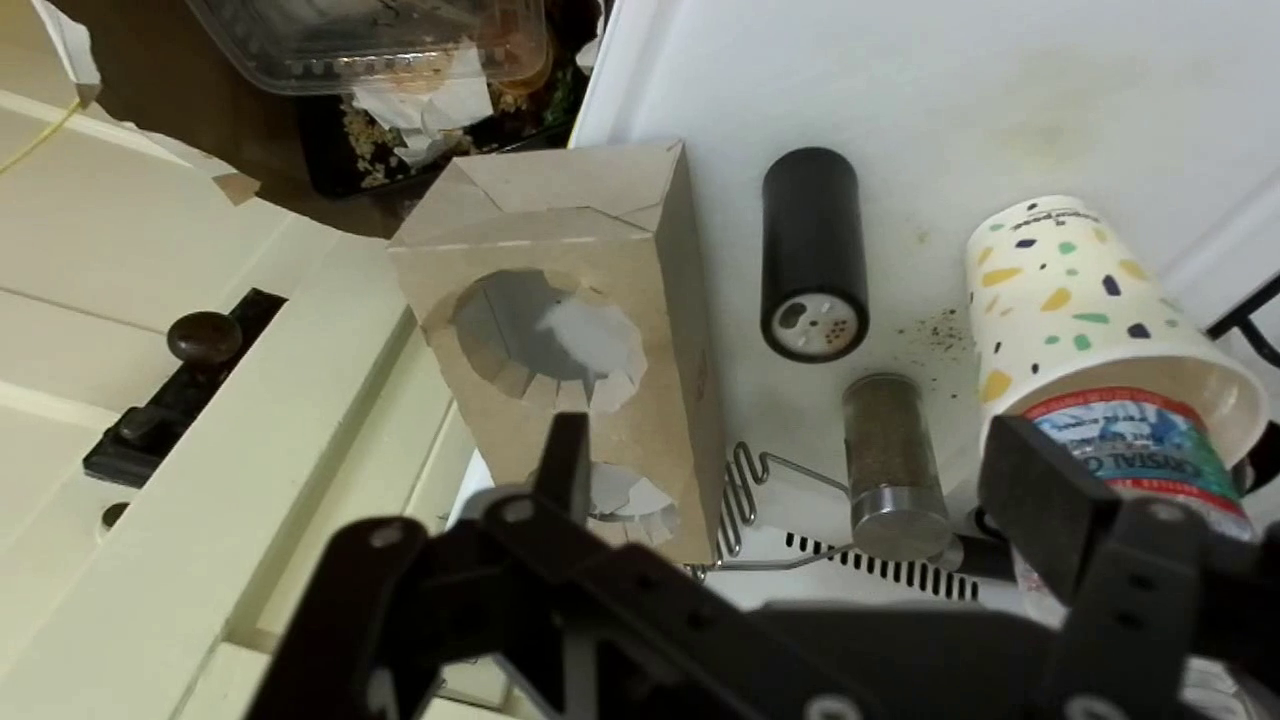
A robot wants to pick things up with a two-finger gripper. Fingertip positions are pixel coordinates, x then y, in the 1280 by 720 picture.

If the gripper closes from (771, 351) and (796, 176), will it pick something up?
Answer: Yes

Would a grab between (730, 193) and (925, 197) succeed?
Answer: No

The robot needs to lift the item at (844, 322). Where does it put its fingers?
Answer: [[732, 278], [893, 265]]

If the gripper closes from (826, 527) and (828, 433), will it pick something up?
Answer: No

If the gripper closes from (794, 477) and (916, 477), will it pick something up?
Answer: No

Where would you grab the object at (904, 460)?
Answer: [[832, 485], [955, 488]]

